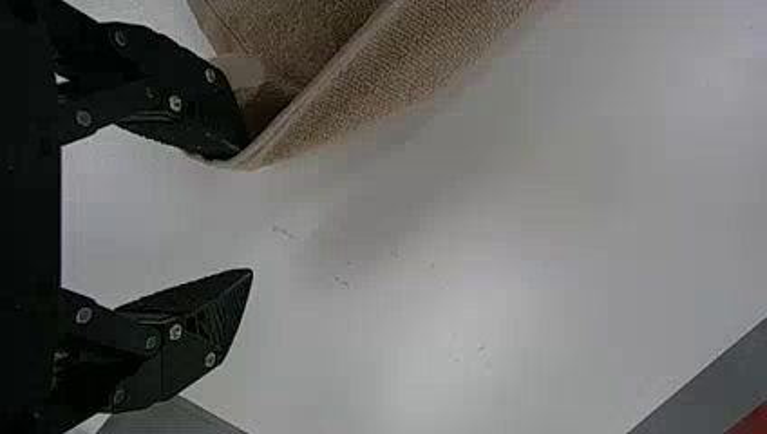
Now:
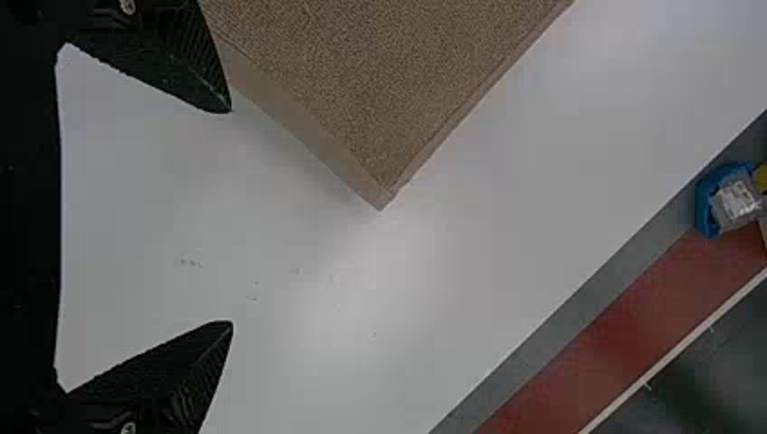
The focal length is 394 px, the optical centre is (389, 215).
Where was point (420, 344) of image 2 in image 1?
[538, 370]
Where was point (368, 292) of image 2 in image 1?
[475, 290]
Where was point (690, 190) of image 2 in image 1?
out of view
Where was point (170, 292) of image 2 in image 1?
[260, 263]
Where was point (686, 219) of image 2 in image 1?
out of view
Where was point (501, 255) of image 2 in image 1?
[647, 260]
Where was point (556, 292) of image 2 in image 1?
[726, 321]
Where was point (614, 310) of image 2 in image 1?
out of view
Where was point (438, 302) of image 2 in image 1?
[562, 316]
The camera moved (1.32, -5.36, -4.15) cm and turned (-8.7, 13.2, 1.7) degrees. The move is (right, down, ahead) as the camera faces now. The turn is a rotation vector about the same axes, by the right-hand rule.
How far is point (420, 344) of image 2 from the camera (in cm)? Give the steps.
Match in image 1: (538, 370)
Lens distortion: small
Corrected for the turn = (538, 370) rotated by (8.7, -13.2, -1.7) degrees = (440, 295)
Disparity in y = 295 - 344 = -49 px
Pixels from centre = 295 - 215 = 80 px
Depth = (focal length * move down - pixels from centre * move ahead) / disparity = (394 * (-5.36) - 80 * (-4.15)) / (-49) = (-2111.84 - (-332)) / (-49) = -1779.84 / (-49) = 36.3 cm
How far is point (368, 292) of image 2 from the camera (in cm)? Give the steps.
Match in image 1: (475, 290)
Lens distortion: small
Corrected for the turn = (475, 290) rotated by (8.7, -13.2, -1.7) degrees = (383, 227)
Disparity in y = 227 - 292 = -65 px
Pixels from centre = 227 - 215 = 12 px
Depth = (focal length * move down - pixels from centre * move ahead) / disparity = (394 * (-5.36) - 12 * (-4.15)) / (-65) = (-2111.84 - (-49.8)) / (-65) = -2062.04 / (-65) = 31.7 cm
